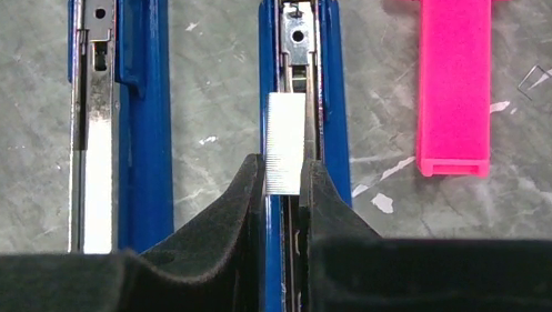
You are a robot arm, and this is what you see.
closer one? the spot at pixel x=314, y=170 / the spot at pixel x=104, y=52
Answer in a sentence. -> It looks like the spot at pixel x=314, y=170 is nearer.
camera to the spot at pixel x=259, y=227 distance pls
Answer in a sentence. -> The camera is 107 mm from the spot at pixel x=259, y=227.
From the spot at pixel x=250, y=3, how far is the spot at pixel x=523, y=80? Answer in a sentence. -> I'd say 114 mm.
